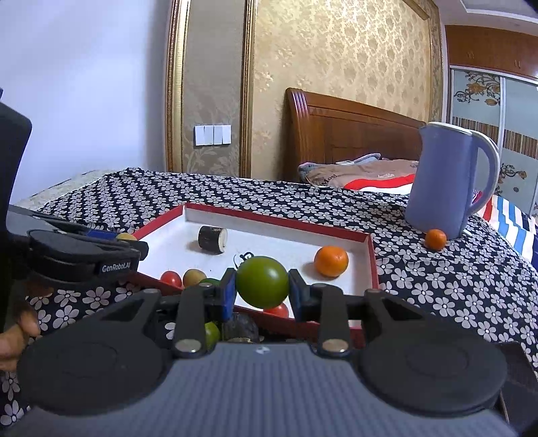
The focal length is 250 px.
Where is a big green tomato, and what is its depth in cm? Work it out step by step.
Pixel: (262, 282)
Edges: (257, 308), (267, 256)
Span in the image = √((267 − 257)² + (308 − 256)²) = 53 px
Physical span ≈ 2.9 cm
Depth = focal length × physical span / span in the image = 250 × 2.9 / 53 = 13.7 cm
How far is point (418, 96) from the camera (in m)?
1.96
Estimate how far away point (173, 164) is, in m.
1.04
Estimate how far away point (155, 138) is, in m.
1.06
